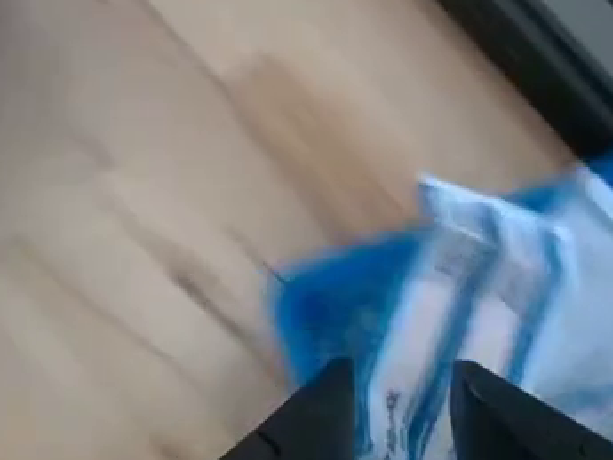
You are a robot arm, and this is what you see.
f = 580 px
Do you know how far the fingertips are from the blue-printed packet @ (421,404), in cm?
2.1

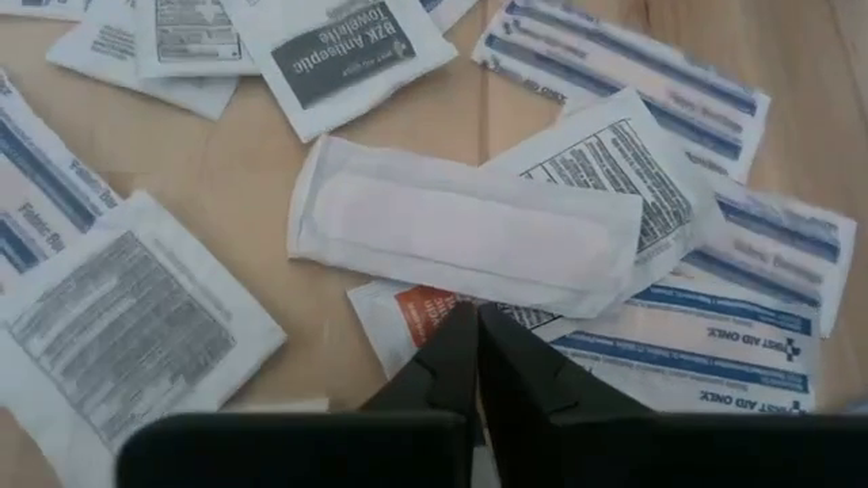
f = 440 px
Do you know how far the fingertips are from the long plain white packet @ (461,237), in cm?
2.3

